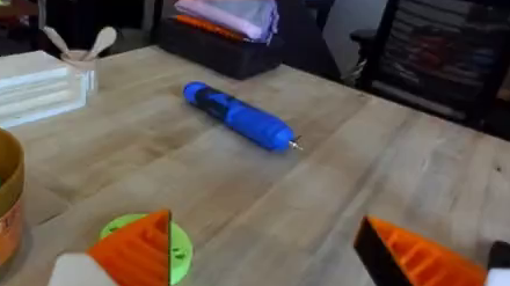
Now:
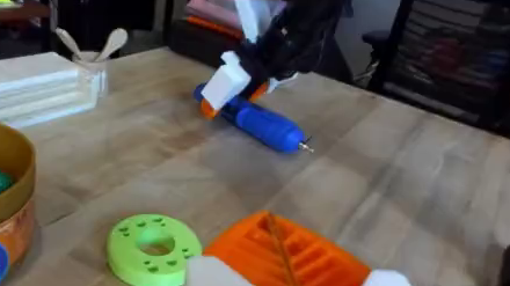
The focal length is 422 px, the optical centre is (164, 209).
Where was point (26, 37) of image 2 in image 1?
[14, 35]
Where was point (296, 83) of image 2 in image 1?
[284, 82]
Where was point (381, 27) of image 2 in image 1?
[369, 25]
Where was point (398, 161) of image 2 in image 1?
[385, 158]
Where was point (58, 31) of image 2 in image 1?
[46, 30]
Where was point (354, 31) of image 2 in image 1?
[342, 30]
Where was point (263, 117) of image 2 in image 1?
[253, 116]
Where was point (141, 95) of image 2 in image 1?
[131, 94]
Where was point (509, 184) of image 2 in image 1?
[495, 181]
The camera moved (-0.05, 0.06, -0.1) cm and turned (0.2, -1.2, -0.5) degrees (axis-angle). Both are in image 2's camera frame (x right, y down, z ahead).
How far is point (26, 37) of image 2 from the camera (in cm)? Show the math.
Same point in image 1: (14, 35)
Lens distortion: small
Without the rotation = (14, 35) rotated by (-0.2, 1.2, 0.5) degrees = (26, 37)
Shift in x = 26 - 26 = 0 px, too small to triangulate
Depth by eye: about 321.4 cm
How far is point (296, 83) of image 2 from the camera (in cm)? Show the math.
Same point in image 1: (284, 82)
Lens distortion: small
Without the rotation = (284, 82) rotated by (-0.2, 1.2, 0.5) degrees = (295, 84)
Shift in x = 295 - 296 = -1 px, too small to triangulate
Depth by eye: about 86.8 cm
